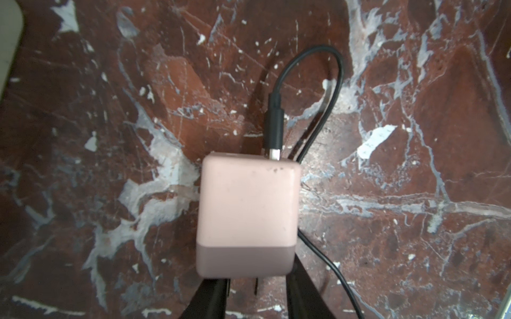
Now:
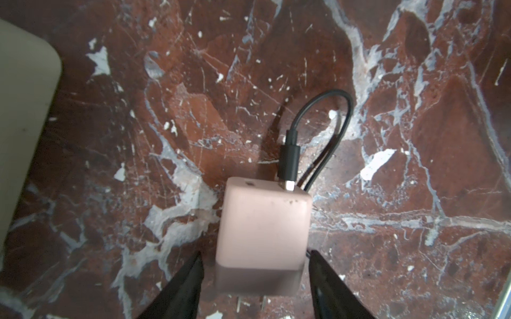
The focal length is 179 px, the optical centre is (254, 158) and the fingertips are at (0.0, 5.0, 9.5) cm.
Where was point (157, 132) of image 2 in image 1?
[131, 98]
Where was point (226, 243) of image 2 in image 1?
[205, 219]
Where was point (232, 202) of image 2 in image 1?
[209, 172]
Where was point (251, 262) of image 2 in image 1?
[235, 237]
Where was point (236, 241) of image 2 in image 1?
[215, 216]
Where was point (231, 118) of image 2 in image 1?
[214, 84]
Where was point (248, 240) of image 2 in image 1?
[230, 212]
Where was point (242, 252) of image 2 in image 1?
[223, 229]
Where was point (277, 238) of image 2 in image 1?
[261, 212]
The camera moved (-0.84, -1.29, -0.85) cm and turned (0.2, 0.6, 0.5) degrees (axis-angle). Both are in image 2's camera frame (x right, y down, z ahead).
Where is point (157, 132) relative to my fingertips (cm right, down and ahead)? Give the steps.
Same point in image 1: (131, 98)
Lens distortion: small
Corrected for the turn = (131, 98) rotated by (-0.2, -0.6, -0.5) degrees = (128, 99)
Parallax in y = 99 − 132 = -33 px
Pixels from centre = 99 − 158 = -59 px
Depth = (focal length × move down − pixels from centre × move ahead) / parallax = (179 × (-1.29) − (-59) × (-0.85)) / (-33) = (-230.91 − 50.15) / (-33) = -281.06 / (-33) = 8.5 cm
Right of the camera = (x − centre x) × depth / focal length = (157 − 254) × 8.5 / 179 = -4.6 cm
Down from the camera = (y − centre y) × depth / focal length = (132 − 158) × 8.5 / 179 = -1.2 cm
From the fingertips = (right, down, depth) − fingertips = (-4.6, -1.2, 8.5) − (0.0, 5.0, 9.5) = (-4.6, -6.2, -1.0) cm
Between the fingers? no
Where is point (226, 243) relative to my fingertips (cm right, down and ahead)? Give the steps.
Same point in image 1: (205, 219)
Lens distortion: small
Corrected for the turn = (205, 219) rotated by (-0.2, -0.6, -0.5) degrees = (203, 220)
Parallax in x = 203 − 226 = -23 px
Pixels from centre = 203 − 254 = -51 px
Depth = (focal length × move right − pixels from centre × move ahead) / parallax = (179 × (-0.84) − (-51) × (-0.85)) / (-23) = (-150.36 − 43.35) / (-23) = -193.71 / (-23) = 8.4 cm
Right of the camera ≈ -1.3 cm
Down from the camera ≈ 3.7 cm
From the fingertips = (right, down, depth) − fingertips = (-1.3, 3.7, 8.4) − (0.0, 5.0, 9.5) = (-1.3, -1.3, -1.1) cm
Between the fingers? maybe
